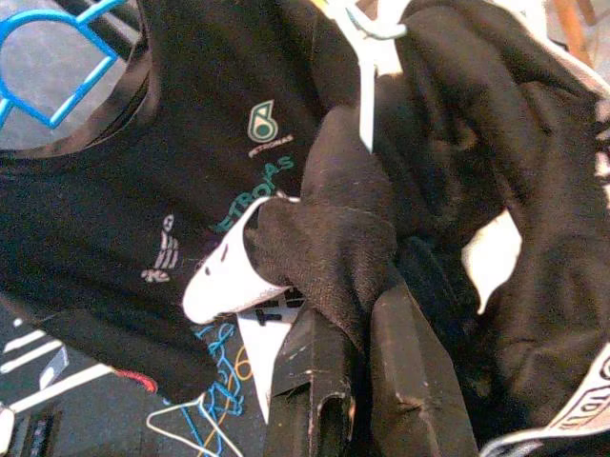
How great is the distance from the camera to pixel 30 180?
28.2 centimetres

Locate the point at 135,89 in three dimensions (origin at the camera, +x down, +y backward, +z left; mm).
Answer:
(-97, -270, 121)

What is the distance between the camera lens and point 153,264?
0.371 m

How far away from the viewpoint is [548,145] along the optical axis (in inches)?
5.87

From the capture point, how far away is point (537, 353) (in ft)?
0.409

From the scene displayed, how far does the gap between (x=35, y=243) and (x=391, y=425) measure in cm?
33.2

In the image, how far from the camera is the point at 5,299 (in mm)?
310

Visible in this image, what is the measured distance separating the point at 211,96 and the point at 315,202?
247 mm

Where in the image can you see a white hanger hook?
(366, 86)

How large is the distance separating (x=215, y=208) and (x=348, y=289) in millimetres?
314

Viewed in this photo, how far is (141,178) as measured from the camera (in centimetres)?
31.8

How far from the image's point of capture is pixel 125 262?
14.02 inches

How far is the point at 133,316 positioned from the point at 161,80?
222 millimetres

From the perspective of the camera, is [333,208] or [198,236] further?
[198,236]

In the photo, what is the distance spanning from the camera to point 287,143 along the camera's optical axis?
350mm

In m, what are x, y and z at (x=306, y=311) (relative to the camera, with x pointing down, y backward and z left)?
(0.017, -0.077, 0.000)

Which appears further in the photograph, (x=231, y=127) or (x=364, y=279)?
(x=231, y=127)
